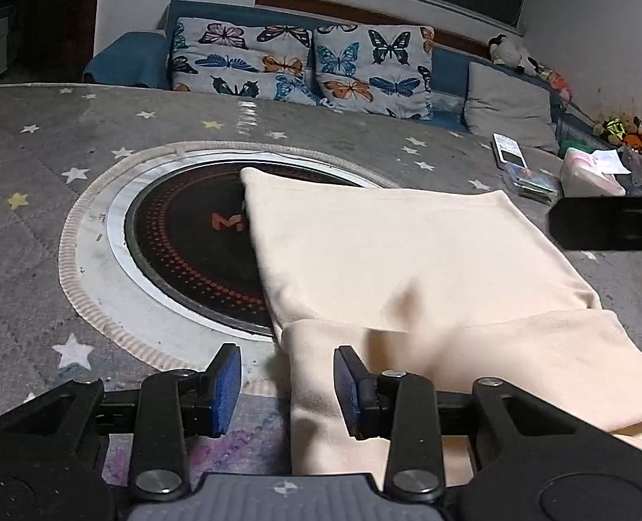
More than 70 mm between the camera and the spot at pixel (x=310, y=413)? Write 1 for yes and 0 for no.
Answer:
1
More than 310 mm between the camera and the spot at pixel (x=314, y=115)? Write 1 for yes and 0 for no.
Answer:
1
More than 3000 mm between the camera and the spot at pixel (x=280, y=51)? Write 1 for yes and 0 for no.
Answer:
0
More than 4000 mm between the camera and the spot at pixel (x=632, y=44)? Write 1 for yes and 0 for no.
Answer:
0
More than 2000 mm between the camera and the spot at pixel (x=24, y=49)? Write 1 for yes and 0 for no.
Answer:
1
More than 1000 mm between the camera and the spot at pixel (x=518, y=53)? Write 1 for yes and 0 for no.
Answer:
1
